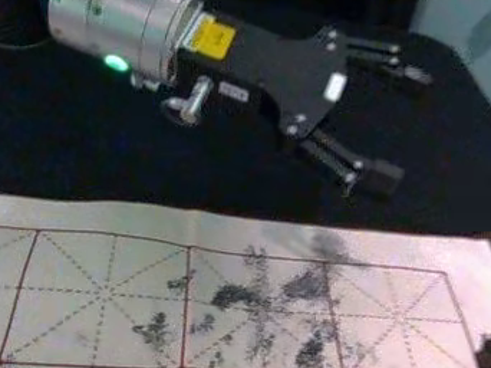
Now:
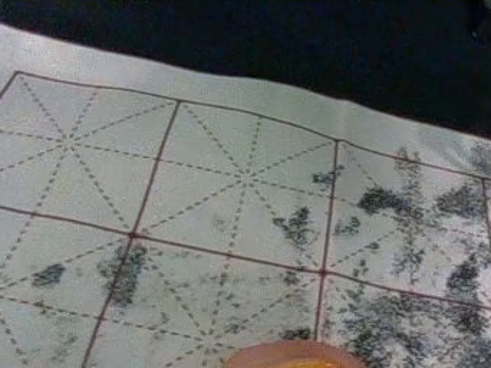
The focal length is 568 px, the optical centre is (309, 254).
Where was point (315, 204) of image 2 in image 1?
[171, 308]
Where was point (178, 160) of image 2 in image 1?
[39, 285]
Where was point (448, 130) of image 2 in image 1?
[289, 223]
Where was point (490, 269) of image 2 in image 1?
[333, 342]
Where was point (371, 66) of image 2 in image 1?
[217, 176]
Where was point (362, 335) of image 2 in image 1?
out of view
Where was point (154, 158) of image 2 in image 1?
[16, 287]
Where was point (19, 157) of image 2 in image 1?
out of view
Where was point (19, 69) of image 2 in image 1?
out of view
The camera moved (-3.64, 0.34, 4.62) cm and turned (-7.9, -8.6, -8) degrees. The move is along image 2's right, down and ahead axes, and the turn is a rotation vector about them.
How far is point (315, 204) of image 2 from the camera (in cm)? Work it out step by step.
Same point in image 1: (171, 308)
Lens distortion: small
Corrected for the turn = (171, 308) rotated by (7.9, 8.6, 8) degrees = (258, 216)
Disparity in x = 258 - 315 = -57 px
Pixels from centre = 258 - 309 = -51 px
Depth = (focal length * move right - pixels from centre * move ahead) / disparity = (568 * (-3.64) - (-51) * 4.62) / (-57) = (-2067.52 - (-235.62)) / (-57) = -1831.9 / (-57) = 32.1 cm
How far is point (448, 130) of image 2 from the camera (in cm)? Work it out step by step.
Same point in image 1: (289, 223)
Lens distortion: small
Corrected for the turn = (289, 223) rotated by (7.9, 8.6, 8) degrees = (385, 146)
Disparity in x = 385 - 448 = -63 px
Pixels from centre = 385 - 309 = 76 px
Depth = (focal length * move right - pixels from centre * move ahead) / disparity = (568 * (-3.64) - 76 * 4.62) / (-63) = (-2067.52 - 351.12) / (-63) = -2418.64 / (-63) = 38.4 cm
